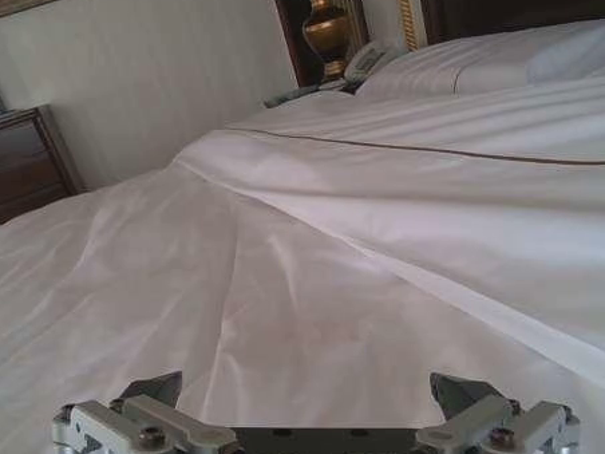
Pixel (483, 222) lies at roughly 0.458 m from the camera.
When pixel (316, 38) and pixel (32, 235) are compared by distance to the camera, the closer is pixel (32, 235).
From the lens, pixel (46, 221) is about 1.255 m away.
The scene depth at pixel (212, 177) is 1.189 m.
The z-distance from the camera to pixel (142, 165) is 3.398 m.
Pixel (16, 330) has a depth from the camera of 0.663 m.
